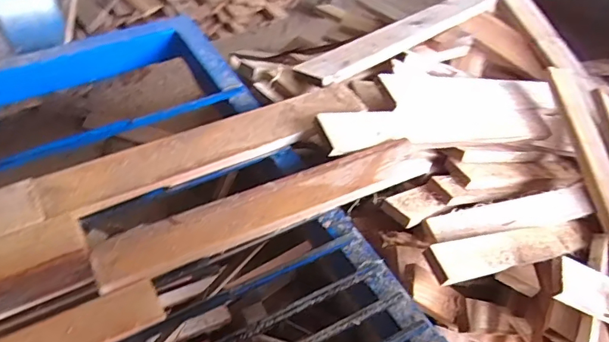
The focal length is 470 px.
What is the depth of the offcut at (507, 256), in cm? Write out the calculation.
Edges: (429, 263), (589, 235)
Physical size ~ 25.5 cm
Apparent size = sqrt((589 - 429)**2 + (263 - 235)**2) = 162 px
Depth = focal length * physical size / apparent size = 470 * 25.5 / 162 = 74.0 cm
